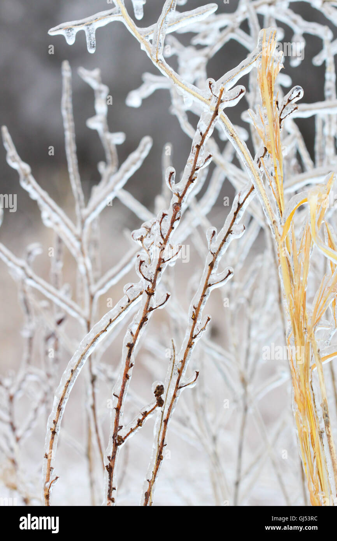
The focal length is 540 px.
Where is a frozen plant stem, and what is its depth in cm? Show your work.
Position in the image: (154, 280)
Endpoints: (109, 504), (222, 88)
Size in the image = √((222 − 109)² + (504 − 88)²) = 431 px
Actual size ≈ 21.9 cm
Distance from the camera = focal length × actual size ÷ size in the image = 540 × 21.9 ÷ 431 = 27.4 cm
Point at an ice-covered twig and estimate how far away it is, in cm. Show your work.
Position in the image: (195, 329)
Endpoints: (143, 504), (243, 190)
Size in the image = √((243 − 143)² + (504 − 190)²) = 330 px
Actual size ≈ 17.1 cm
Distance from the camera = focal length × actual size ÷ size in the image = 540 × 17.1 ÷ 330 = 28.0 cm
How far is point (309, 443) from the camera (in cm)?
26.8
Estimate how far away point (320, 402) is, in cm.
27.5
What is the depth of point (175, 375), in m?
0.282
